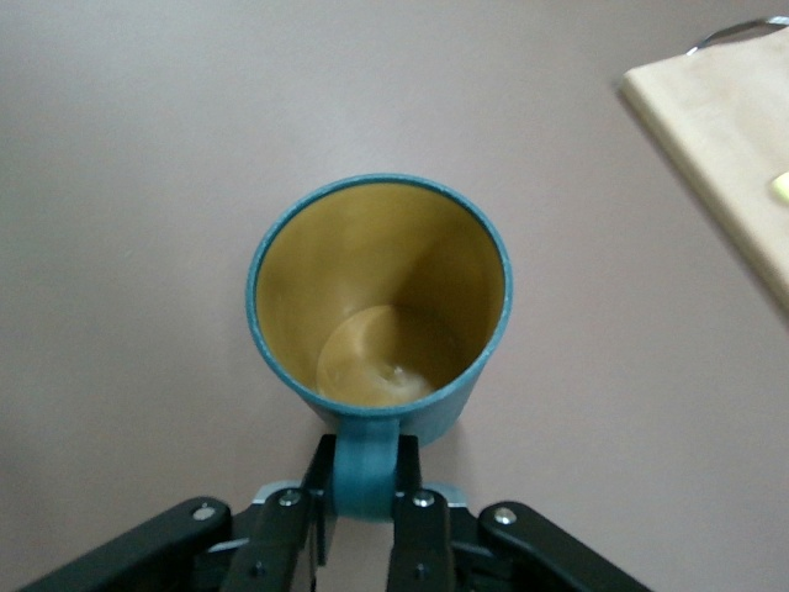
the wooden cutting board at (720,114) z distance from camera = 33.2cm
